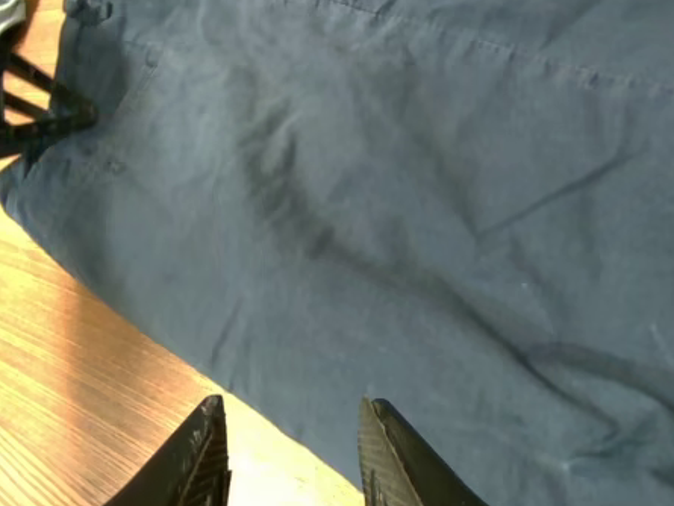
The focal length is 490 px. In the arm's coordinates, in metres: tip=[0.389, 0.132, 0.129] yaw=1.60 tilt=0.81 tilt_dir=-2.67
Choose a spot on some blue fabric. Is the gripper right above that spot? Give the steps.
Blue fabric: pixel (418, 194)
Spot straight below the gripper: (433, 399)
Gap right in the picture ≈ -0.002 m
Gap up in the picture ≈ 0.097 m
Picture right, in the arm's axes = (cos(yaw), sin(yaw)) = (cos(1.60), sin(1.60)) = (-0.029, 1.000)
Picture up, in the arm's axes = (-sin(yaw), cos(yaw)) = (-1.000, -0.029)
Move = gap right × picture right + gap up × picture up = -0.002 × (-0.029, 1.000) + 0.097 × (-1.000, -0.029) = (-0.097, -0.005) m
Goal = tip + move = (0.389, 0.132) + (-0.097, -0.005) = (0.292, 0.127) m
Length of the move = √((-0.097)² + (-0.005)²) = 0.097 m
Lined up (within 0.02 m)? 0.097 ≥ 0.02, so no
